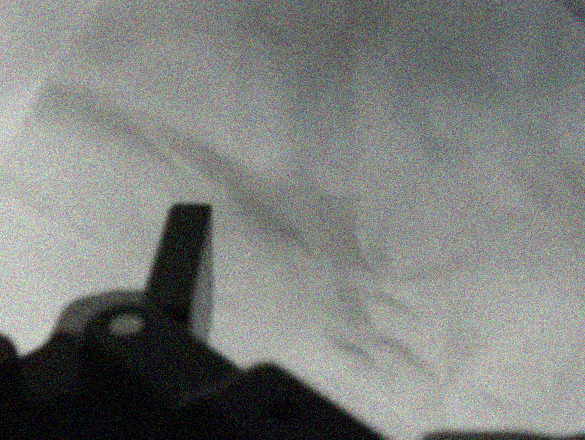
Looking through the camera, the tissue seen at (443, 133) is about 0.227 meters away.
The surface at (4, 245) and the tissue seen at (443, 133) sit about 0.112 meters from each other.
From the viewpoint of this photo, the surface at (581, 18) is 0.227 meters away.
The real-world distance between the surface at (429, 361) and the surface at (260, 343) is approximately 0.046 meters.
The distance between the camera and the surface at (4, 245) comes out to 0.213 meters.
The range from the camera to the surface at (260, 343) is 0.232 meters.
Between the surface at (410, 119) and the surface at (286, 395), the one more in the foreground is the surface at (286, 395).
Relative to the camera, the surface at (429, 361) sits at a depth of 0.241 meters.
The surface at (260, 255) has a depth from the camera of 0.226 meters.
